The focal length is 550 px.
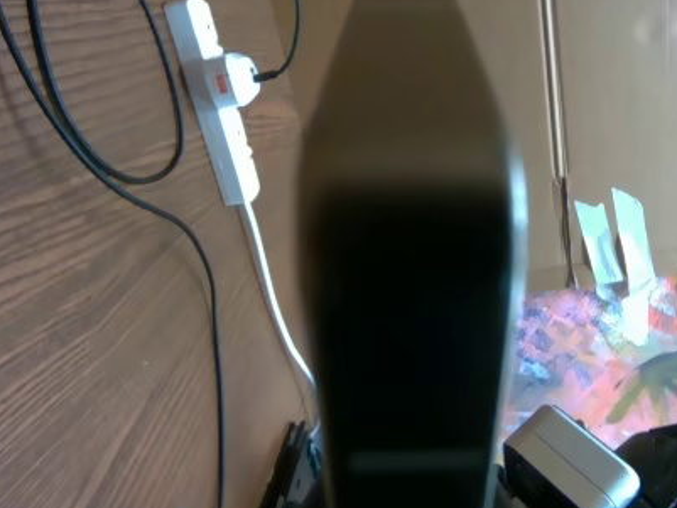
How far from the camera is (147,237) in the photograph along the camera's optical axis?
0.455m

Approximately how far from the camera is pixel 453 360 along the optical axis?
5.1cm

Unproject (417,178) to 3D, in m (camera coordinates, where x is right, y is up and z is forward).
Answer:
(0.006, 0.006, 0.044)

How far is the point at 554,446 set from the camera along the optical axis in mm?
182

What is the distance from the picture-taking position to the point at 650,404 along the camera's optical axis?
43.13 inches

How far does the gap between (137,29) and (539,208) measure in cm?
72.0

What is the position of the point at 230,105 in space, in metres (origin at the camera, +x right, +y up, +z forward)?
(-0.104, 0.146, 0.556)

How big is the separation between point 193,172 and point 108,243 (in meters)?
0.157

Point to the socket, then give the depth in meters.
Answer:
(225, 108), 0.575 meters

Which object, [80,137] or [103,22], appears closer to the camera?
[80,137]

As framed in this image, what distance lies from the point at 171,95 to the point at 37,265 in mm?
242

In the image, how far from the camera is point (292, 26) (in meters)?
0.907

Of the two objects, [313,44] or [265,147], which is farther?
[313,44]

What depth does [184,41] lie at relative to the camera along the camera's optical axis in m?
0.544

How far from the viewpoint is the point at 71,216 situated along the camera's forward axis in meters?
0.376

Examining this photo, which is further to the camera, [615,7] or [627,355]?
[627,355]

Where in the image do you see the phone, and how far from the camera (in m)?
(416,279), 0.047 m

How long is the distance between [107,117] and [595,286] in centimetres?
89.6

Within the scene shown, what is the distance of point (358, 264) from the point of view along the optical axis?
4.6 centimetres
